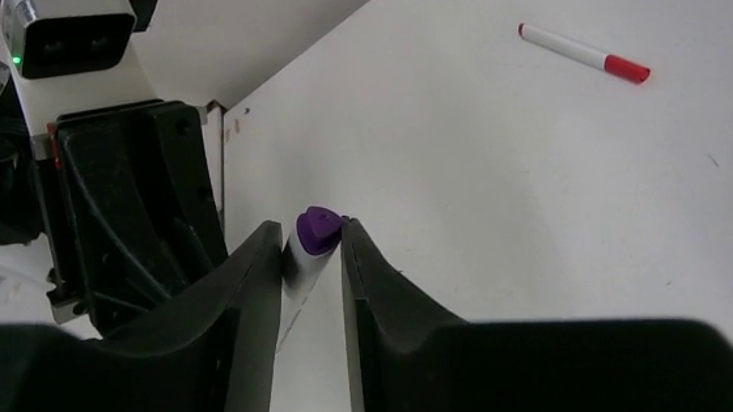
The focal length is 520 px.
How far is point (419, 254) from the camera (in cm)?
40.9
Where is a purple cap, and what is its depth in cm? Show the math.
Position in the image: (318, 225)
Endpoints: (319, 207), (319, 255)
Span in pixels = 255 - 207 = 48 px
Actual span ≈ 1.3 cm
Distance from the camera = focal length · actual span / span in pixels = 520 · 1.3 / 48 = 14.1 cm
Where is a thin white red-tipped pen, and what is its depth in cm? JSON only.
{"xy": [573, 49], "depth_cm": 40.8}
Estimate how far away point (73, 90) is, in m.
0.220
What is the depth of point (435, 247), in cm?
40.3
